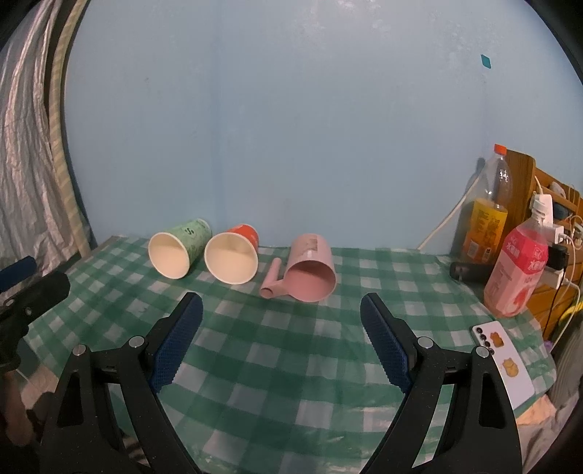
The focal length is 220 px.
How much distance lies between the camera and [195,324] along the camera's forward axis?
97 millimetres

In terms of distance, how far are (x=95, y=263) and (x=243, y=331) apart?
0.411 metres

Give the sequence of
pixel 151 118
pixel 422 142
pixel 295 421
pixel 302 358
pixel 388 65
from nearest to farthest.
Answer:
pixel 295 421 → pixel 302 358 → pixel 388 65 → pixel 422 142 → pixel 151 118

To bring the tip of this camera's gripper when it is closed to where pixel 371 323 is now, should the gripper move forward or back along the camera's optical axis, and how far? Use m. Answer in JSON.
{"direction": "back", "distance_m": 0.032}

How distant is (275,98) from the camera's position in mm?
350

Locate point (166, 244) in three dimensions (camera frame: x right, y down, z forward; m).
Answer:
(-0.216, 0.014, 0.377)

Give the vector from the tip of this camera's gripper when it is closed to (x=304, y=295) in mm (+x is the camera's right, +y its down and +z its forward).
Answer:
(30, 50, 200)

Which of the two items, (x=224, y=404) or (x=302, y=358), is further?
(x=302, y=358)

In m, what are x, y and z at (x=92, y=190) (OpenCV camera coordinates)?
(-0.573, -0.141, 0.483)

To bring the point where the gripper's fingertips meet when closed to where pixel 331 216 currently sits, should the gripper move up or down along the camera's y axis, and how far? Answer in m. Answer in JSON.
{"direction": "up", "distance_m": 0.078}

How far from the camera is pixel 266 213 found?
0.453 metres

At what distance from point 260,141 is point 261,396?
1.301 ft

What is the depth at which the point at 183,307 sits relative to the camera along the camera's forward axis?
0.092 m

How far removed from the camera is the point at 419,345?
6.7cm

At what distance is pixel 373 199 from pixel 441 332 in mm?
274

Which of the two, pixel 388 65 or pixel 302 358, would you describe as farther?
pixel 388 65

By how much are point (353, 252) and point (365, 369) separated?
0.885 feet

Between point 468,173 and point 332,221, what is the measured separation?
0.330 meters

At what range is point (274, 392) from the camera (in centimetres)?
19.5

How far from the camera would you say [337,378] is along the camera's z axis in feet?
0.682

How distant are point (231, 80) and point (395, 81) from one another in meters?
0.304

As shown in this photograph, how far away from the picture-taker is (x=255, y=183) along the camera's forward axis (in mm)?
427

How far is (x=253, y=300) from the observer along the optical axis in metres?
0.331

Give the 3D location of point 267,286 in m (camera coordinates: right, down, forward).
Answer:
(-0.023, 0.072, 0.328)

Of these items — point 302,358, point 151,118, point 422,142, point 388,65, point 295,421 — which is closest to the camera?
point 295,421

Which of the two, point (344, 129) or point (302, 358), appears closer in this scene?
point (302, 358)

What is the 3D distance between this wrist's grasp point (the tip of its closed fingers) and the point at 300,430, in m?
0.149
